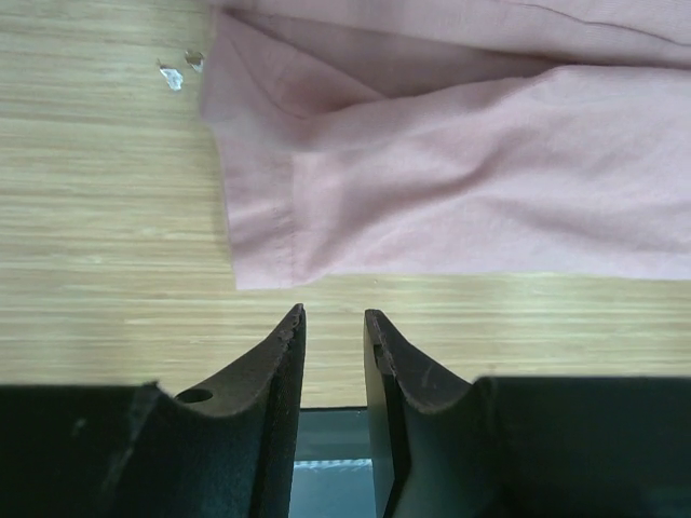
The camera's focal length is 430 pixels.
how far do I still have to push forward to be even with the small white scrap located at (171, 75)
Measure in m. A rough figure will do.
around 0.06 meters

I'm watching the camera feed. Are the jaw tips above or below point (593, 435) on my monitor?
above

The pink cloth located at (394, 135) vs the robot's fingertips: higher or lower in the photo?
higher

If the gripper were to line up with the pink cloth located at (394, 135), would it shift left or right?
right

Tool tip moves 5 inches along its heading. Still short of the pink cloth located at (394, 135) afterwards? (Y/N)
N

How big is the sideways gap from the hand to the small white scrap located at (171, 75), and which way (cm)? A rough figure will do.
left: 6 centimeters

